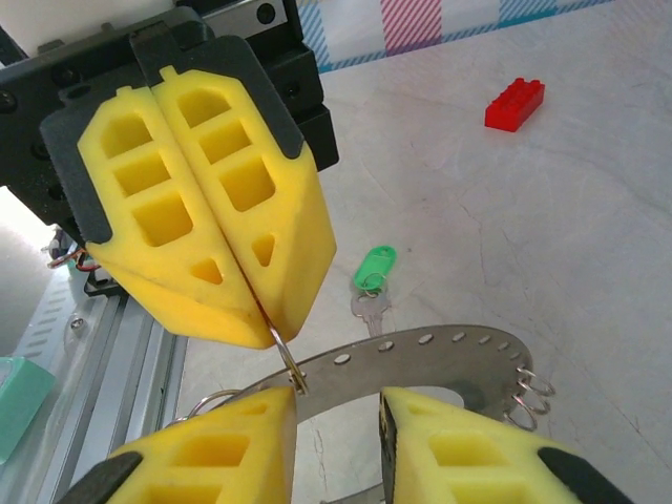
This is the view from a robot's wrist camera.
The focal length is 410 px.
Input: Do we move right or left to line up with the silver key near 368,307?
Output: Right, that's it.
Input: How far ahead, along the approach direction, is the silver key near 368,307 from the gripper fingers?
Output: 6.9 inches from the fingertips.
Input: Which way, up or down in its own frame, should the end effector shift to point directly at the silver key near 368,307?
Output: The gripper should go down.
